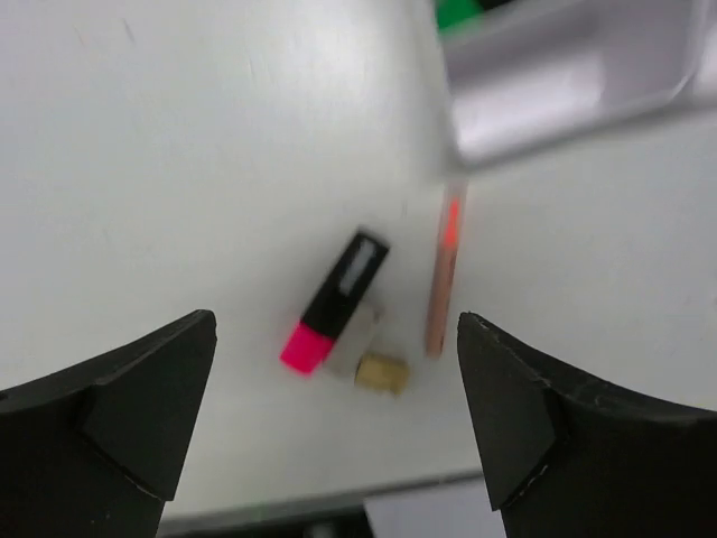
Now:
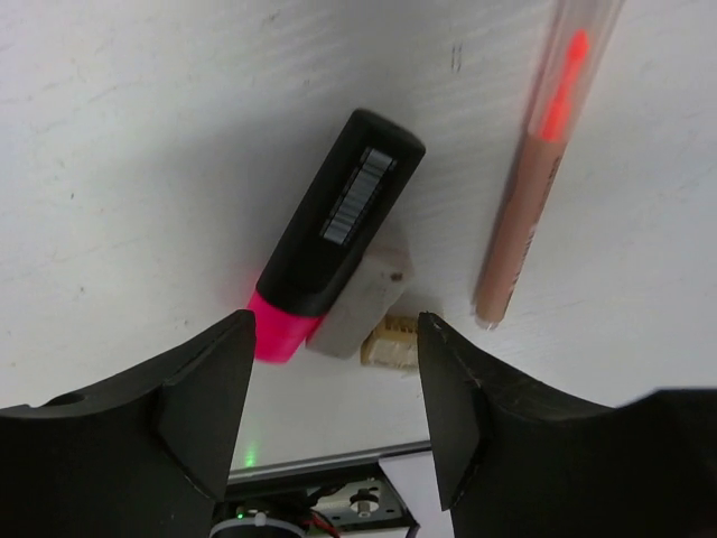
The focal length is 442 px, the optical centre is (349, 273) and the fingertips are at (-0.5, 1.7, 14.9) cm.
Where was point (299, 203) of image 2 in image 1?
[328, 272]
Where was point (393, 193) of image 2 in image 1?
[374, 269]
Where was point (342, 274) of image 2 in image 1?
[346, 313]
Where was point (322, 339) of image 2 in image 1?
[331, 361]
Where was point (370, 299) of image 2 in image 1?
[361, 334]
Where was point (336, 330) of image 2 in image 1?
[339, 355]
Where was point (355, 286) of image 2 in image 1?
[352, 325]
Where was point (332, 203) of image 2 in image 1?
[344, 270]
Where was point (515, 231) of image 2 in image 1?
[439, 294]
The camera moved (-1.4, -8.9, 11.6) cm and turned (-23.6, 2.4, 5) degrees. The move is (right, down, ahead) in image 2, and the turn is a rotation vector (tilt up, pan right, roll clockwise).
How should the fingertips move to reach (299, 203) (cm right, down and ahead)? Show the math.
In image 1: (328, 272)
Lens distortion: small
Corrected for the turn = (328, 272) rotated by (23.6, -2.4, -5) degrees = (298, 82)
Shift in y = 82 - 203 = -121 px
Pixels from centre = 82 - 273 = -191 px
Depth = (focal length * move down - pixels from centre * move ahead) / shift = (442 * (-8.9) - (-191) * 11.6) / (-121) = (-3933.8 - (-2215.6)) / (-121) = -1718.2 / (-121) = 14.2 cm
Right of the camera = (x - centre x) * depth / focal length = (299 - 349) * 14.2 / 442 = -1.6 cm
Down from the camera = (y - centre y) * depth / focal length = (203 - 273) * 14.2 / 442 = -2.2 cm
Offset = (right, down, depth) - fingertips = (-1.6, -2.2, 14.2) - (-0.5, 1.7, 14.9) = (-1.1, -3.9, -0.7) cm
Between the fingers? no
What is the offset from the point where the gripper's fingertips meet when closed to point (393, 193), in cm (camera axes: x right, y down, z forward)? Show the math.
In image 1: (374, 269)
Lens distortion: small
Corrected for the turn = (374, 269) rotated by (23.6, -2.4, -5) degrees = (348, 74)
Shift in y = 74 - 193 = -119 px
Pixels from centre = 74 - 273 = -199 px
Depth = (focal length * move down - pixels from centre * move ahead) / shift = (442 * (-8.9) - (-199) * 11.6) / (-119) = (-3933.8 - (-2308.4)) / (-119) = -1625.4 / (-119) = 13.7 cm
Right of the camera = (x - centre x) * depth / focal length = (393 - 349) * 13.7 / 442 = 1.4 cm
Down from the camera = (y - centre y) * depth / focal length = (193 - 273) * 13.7 / 442 = -2.5 cm
Offset = (right, down, depth) - fingertips = (1.4, -2.5, 13.7) - (-0.5, 1.7, 14.9) = (1.9, -4.2, -1.2) cm
Between the fingers? no
